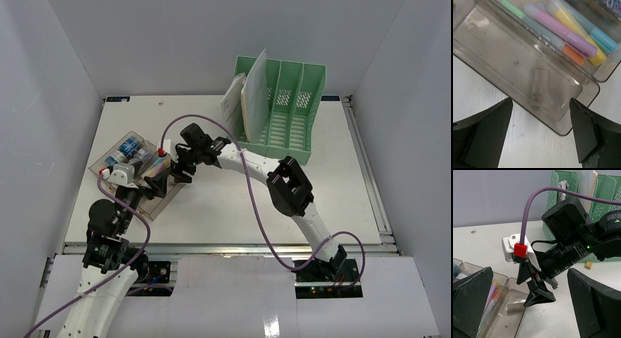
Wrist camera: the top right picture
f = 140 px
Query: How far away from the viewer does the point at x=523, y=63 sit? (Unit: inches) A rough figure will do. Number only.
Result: 9
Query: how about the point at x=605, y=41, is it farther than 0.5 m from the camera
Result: nope
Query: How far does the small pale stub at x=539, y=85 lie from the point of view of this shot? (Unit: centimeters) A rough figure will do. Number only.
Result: 22
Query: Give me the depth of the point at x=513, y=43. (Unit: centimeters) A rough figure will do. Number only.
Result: 22
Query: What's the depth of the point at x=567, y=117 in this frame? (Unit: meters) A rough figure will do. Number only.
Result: 0.20
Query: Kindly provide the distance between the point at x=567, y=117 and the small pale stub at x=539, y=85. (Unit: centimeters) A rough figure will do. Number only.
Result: 6
